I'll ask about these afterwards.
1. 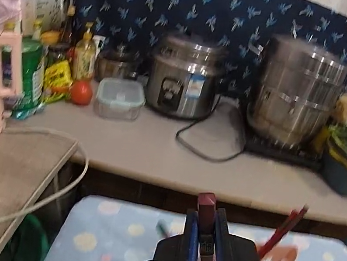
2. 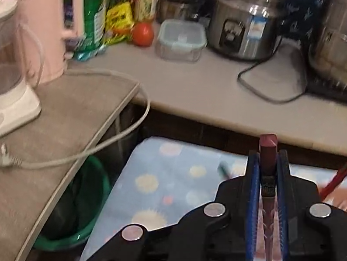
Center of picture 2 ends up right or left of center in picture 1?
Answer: Left.
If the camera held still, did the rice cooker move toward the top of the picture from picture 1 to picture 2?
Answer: Yes.
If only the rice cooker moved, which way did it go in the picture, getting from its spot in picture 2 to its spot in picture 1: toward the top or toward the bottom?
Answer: Toward the bottom.
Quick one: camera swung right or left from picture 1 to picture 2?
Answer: Left.
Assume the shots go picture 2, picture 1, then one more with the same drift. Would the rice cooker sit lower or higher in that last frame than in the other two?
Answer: Lower.
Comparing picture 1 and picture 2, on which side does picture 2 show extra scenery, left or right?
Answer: Left.
